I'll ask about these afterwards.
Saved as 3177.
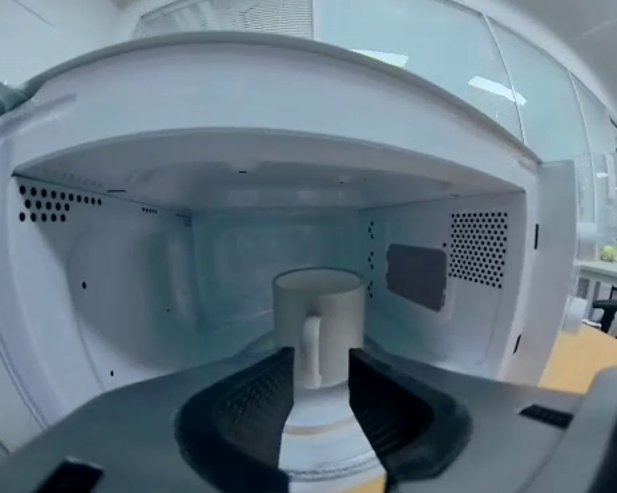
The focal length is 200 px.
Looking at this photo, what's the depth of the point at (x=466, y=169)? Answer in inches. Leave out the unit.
3.2
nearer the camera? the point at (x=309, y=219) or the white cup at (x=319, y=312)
white cup at (x=319, y=312)
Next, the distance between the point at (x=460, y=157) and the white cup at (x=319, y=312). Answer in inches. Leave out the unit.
5.1
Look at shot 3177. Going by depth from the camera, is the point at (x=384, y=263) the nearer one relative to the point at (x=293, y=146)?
no
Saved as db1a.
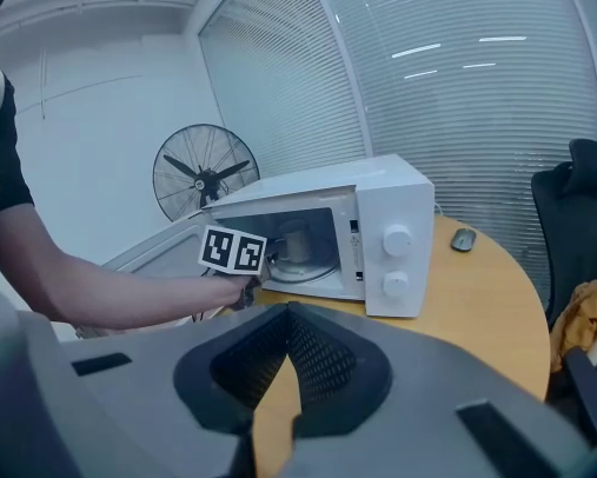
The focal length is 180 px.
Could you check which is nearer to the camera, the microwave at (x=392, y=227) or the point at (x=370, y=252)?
microwave at (x=392, y=227)
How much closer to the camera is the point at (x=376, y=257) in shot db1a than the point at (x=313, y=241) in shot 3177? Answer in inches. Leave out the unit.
3.6
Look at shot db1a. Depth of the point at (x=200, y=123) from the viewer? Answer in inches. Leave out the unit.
45.5
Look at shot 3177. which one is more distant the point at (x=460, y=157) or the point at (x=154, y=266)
point at (x=154, y=266)
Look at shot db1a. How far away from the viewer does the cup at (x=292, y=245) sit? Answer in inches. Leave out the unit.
17.2
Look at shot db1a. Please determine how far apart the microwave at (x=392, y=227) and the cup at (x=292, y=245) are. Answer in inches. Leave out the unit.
10.2
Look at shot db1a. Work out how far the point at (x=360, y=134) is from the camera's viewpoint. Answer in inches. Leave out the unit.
28.4
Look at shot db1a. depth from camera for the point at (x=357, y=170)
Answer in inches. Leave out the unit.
13.0
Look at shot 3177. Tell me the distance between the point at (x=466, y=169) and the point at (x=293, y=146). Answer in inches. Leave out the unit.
3.4
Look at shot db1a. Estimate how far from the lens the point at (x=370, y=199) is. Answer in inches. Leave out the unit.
8.5
